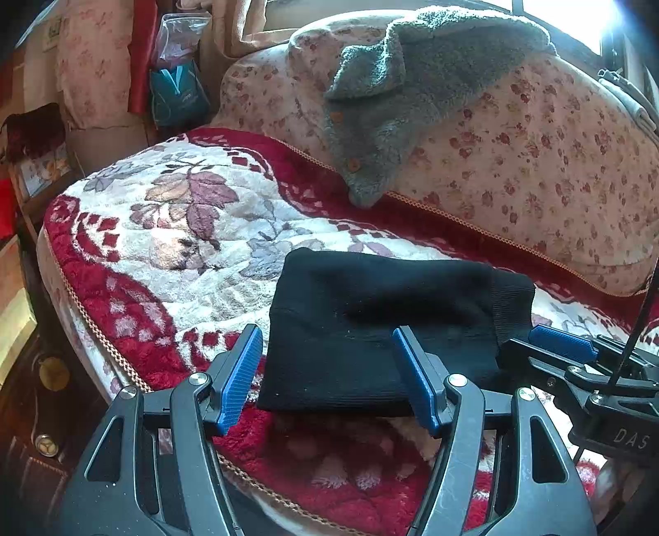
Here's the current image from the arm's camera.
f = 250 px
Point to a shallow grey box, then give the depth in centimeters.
I can't see the shallow grey box here.
